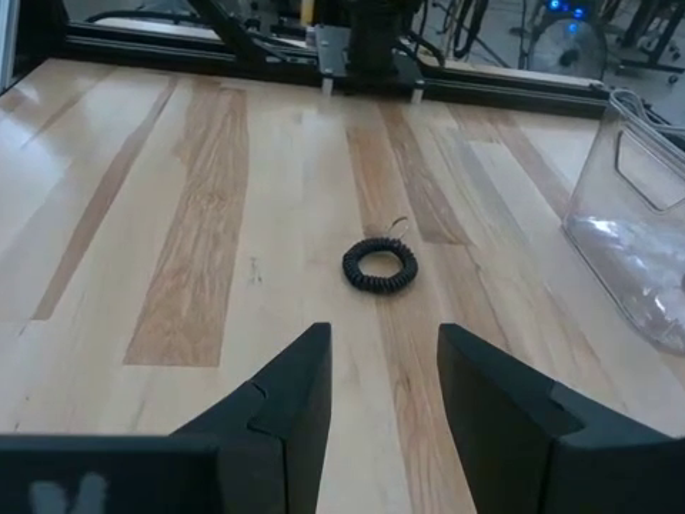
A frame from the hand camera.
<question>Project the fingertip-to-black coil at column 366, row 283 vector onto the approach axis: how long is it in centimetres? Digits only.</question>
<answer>16.8</answer>
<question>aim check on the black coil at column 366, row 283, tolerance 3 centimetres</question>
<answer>No</answer>
